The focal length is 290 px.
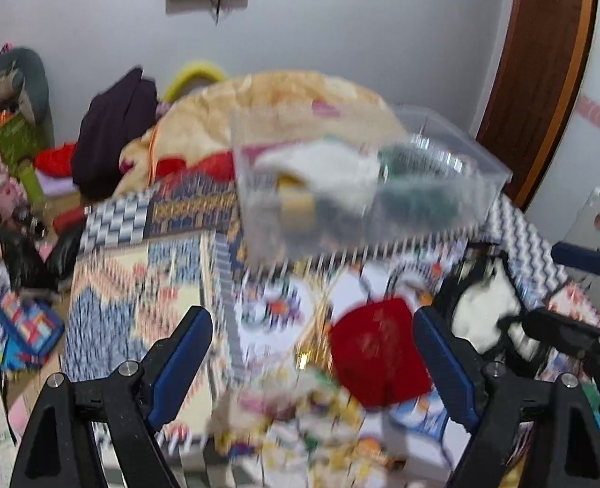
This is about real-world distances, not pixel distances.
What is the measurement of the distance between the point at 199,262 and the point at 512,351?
0.243 m

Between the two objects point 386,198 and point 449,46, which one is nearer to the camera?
point 386,198

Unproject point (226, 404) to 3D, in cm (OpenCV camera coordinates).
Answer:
(-4.5, 9.7, 15.1)

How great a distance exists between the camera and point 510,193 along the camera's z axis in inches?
66.41

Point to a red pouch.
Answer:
(378, 352)

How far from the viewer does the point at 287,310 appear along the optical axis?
205mm

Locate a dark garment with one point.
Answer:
(116, 131)

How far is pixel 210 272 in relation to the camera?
0.741ft

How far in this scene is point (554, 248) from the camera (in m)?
0.165

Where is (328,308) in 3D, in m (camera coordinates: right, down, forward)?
(0.020, 0.047, 0.207)

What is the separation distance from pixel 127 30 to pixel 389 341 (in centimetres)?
163.5

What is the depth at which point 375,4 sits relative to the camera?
117.1cm

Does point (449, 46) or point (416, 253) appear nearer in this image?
point (416, 253)

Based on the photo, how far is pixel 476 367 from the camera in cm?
6.6

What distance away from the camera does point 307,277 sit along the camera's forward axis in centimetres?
22.6

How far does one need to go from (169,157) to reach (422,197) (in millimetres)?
549

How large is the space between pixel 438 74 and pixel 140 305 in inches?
85.55

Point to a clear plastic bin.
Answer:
(481, 191)

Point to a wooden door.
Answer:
(542, 60)

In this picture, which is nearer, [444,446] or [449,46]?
[444,446]

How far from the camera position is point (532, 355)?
131mm
